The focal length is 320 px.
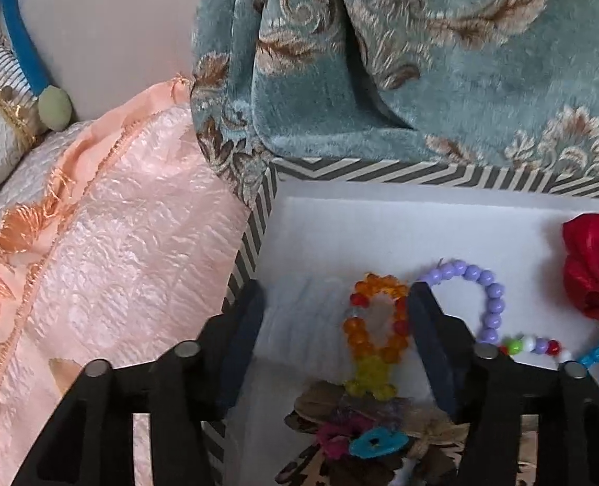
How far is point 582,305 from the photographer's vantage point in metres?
0.12

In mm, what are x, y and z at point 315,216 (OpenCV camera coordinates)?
(10, -16, 198)

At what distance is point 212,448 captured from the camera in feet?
0.39

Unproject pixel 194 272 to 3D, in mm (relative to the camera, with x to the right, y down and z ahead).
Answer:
(-68, 20, 200)

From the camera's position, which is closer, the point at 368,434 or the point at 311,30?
the point at 368,434

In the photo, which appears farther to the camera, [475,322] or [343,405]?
[475,322]

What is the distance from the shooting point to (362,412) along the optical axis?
10.9 centimetres

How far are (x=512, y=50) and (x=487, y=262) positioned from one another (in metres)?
0.14

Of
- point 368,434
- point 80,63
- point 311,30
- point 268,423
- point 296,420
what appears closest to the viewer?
point 368,434

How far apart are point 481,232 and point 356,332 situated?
0.358 feet

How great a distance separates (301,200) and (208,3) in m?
0.15

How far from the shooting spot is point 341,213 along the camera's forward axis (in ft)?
0.64

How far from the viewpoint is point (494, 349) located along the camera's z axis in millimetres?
73

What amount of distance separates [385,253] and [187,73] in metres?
0.30

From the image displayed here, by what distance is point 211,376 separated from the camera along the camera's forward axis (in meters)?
0.08

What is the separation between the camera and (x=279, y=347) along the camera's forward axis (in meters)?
0.14

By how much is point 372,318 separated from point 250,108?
16.0 centimetres

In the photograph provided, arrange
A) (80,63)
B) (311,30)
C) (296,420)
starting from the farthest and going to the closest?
(80,63) > (311,30) > (296,420)

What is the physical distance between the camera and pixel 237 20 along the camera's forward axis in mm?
180

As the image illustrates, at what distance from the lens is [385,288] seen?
141 millimetres

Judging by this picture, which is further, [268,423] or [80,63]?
[80,63]

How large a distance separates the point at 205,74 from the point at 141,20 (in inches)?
7.47

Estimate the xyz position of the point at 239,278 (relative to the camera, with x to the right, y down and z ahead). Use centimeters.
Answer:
(-3.0, 1.8, 15.8)
